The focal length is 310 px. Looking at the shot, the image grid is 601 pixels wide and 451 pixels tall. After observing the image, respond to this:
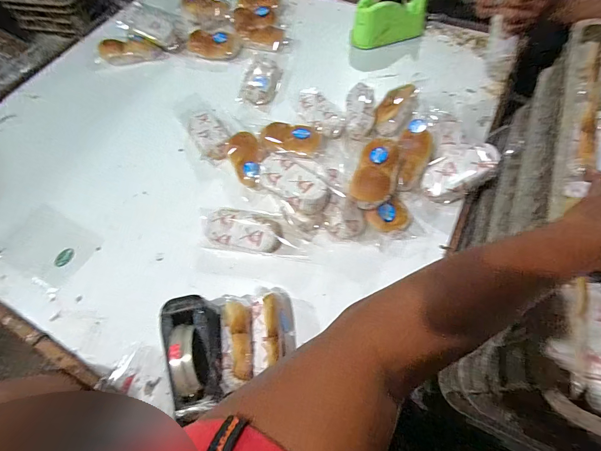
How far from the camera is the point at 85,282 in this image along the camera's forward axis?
2.031 ft

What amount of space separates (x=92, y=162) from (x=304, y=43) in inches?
26.73

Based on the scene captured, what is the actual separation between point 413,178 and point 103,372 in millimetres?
654

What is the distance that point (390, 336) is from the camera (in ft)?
0.641

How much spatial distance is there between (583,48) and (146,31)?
101.0 cm

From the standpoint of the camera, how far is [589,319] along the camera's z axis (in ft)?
1.017

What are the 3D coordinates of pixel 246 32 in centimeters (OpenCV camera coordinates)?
(-15.8, -56.9, 92.4)

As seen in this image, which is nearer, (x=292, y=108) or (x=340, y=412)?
(x=340, y=412)

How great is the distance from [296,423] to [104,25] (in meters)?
1.204

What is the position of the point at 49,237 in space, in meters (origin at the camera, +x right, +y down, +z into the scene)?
(-0.533, 0.025, 0.666)

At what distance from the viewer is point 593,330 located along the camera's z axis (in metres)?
0.305

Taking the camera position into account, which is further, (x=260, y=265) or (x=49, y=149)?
(x=49, y=149)

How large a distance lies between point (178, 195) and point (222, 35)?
0.524 m

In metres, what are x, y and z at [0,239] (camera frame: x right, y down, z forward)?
(-0.657, 0.030, 0.687)

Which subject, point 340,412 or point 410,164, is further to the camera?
point 410,164

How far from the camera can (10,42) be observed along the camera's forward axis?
117.8 cm

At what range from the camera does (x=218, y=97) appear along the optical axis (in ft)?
2.671

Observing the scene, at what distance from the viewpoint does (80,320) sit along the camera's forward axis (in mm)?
578

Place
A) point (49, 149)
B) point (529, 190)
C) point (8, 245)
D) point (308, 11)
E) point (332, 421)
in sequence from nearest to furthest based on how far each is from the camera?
point (332, 421) < point (529, 190) < point (8, 245) < point (49, 149) < point (308, 11)

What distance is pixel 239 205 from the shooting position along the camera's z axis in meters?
0.671

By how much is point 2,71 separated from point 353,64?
1308mm

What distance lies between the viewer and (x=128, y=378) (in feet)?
1.696

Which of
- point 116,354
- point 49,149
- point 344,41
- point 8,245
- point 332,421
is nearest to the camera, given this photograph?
point 332,421
